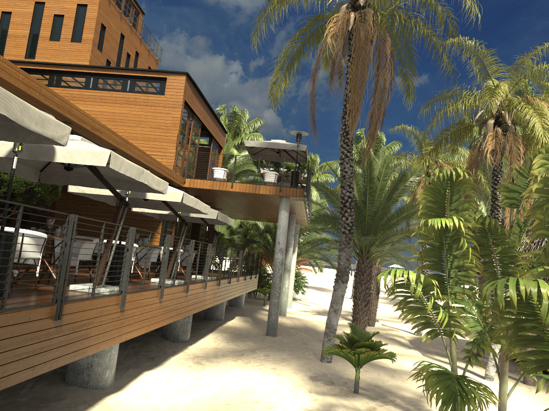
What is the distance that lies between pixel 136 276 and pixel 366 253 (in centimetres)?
679

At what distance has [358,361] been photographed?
383 inches

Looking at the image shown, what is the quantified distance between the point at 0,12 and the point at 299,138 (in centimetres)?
2125

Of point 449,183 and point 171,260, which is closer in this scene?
point 449,183

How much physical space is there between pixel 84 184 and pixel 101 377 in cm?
335

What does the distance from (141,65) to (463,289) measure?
31.6 meters

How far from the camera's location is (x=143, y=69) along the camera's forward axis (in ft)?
56.4

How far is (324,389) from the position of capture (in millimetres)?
9775

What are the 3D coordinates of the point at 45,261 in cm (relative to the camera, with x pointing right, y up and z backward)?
(-332, -94, -689)

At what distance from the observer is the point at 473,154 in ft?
49.1

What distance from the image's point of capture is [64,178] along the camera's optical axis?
27.9ft

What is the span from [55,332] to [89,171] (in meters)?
3.78

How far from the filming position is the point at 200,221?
49.4ft

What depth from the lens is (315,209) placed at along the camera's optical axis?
3010cm

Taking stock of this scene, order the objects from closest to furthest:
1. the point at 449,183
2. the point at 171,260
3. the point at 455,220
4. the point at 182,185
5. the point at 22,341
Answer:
the point at 22,341 < the point at 455,220 < the point at 449,183 < the point at 171,260 < the point at 182,185

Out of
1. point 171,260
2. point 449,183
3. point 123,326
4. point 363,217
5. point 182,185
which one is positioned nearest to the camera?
point 449,183

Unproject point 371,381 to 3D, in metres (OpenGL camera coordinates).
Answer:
(2.30, -4.37, -11.22)

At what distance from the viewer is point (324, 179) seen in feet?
179

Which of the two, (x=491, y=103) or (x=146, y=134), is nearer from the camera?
(x=491, y=103)

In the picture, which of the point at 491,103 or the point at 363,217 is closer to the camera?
the point at 491,103

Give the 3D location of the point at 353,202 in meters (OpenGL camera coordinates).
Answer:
(2.18, -0.16, -13.20)

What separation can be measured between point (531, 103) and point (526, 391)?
7.92 meters

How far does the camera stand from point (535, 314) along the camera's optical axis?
13.0 feet
